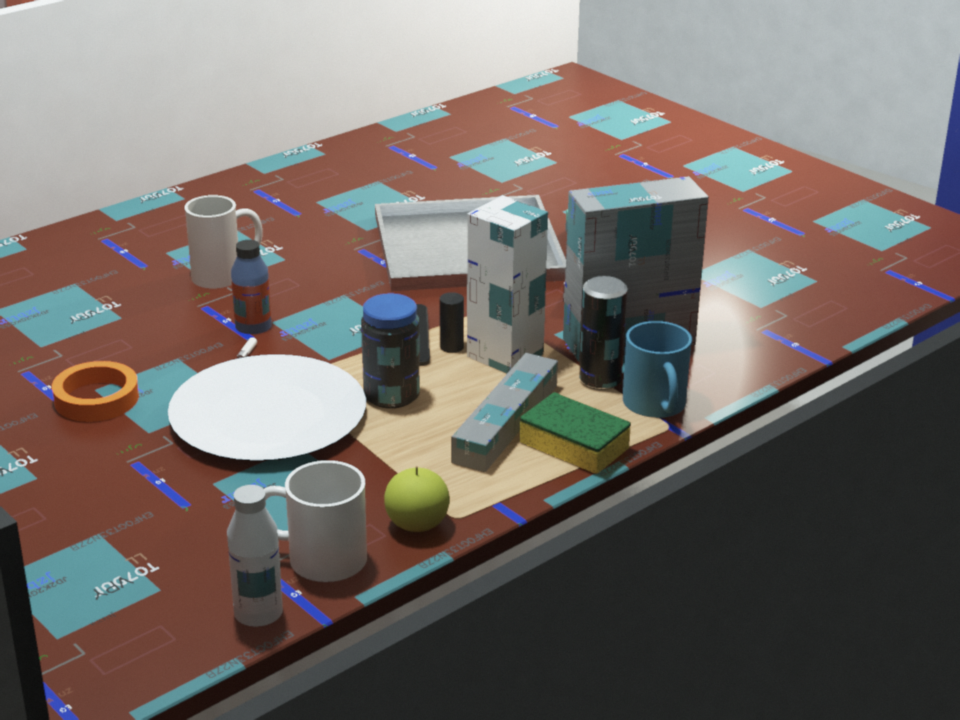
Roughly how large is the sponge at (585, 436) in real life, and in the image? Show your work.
True span ~ 12.1 cm
Edges: (525, 413), (623, 451)
Apparent span = sqrt((623 - 525)**2 + (451 - 413)**2) = 105 px
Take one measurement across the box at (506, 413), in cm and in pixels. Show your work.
True span ~ 5.1 cm
Edges: (486, 397), (519, 424)
Apparent span = sqrt((519 - 486)**2 + (424 - 397)**2) = 43 px
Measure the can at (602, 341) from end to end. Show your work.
True span ~ 14.0 cm
Edges: (600, 389), (605, 276)
Apparent span = sqrt((605 - 600)**2 + (389 - 276)**2) = 113 px
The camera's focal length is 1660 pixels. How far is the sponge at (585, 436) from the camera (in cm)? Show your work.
Depth = focal length * true span / apparent span = 1660 * 12.1 / 105 = 191.3 cm
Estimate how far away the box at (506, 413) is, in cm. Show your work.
Depth = focal length * true span / apparent span = 1660 * 5.1 / 43 = 196.9 cm
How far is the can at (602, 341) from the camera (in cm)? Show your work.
Depth = focal length * true span / apparent span = 1660 * 14.0 / 113 = 205.7 cm
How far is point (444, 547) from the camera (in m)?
1.76
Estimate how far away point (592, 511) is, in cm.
324.7
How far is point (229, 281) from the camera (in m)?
2.26
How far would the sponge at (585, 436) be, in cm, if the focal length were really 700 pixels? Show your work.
Depth = focal length * true span / apparent span = 700 * 12.1 / 105 = 80.7 cm
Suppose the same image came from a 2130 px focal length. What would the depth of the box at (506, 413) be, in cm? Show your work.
Depth = focal length * true span / apparent span = 2130 * 5.1 / 43 = 252.6 cm
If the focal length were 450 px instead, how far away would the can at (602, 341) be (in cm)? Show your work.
Depth = focal length * true span / apparent span = 450 * 14.0 / 113 = 55.8 cm
